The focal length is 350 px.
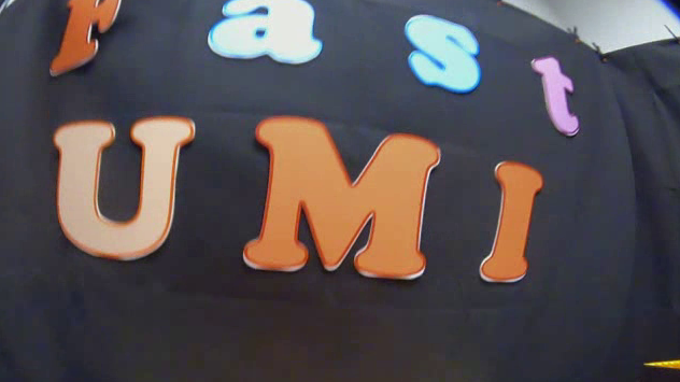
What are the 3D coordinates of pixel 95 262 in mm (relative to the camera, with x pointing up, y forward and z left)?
(-143, 537, 477)

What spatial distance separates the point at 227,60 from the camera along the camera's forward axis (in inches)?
24.94

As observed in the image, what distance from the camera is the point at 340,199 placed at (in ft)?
2.158

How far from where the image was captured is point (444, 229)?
72.8 centimetres

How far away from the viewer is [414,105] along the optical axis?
28.76 inches

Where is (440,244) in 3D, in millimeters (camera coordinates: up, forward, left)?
(-122, 725, -223)

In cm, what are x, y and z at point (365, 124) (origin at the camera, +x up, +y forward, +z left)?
(15.4, 69.1, -5.6)

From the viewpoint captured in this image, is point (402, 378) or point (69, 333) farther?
point (402, 378)

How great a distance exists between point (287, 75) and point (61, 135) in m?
0.491

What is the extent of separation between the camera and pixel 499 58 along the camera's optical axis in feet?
2.649

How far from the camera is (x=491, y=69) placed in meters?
0.805

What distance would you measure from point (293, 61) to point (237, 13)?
188 mm

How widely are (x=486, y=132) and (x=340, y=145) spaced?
0.387 m

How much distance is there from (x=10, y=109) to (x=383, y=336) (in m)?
1.041

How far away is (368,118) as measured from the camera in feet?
2.279

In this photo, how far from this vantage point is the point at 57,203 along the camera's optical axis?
1.737ft

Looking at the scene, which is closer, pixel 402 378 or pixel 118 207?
pixel 118 207

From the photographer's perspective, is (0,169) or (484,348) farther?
(484,348)

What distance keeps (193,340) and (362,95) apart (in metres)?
0.667

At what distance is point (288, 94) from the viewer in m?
0.657

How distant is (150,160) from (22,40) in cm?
58.4
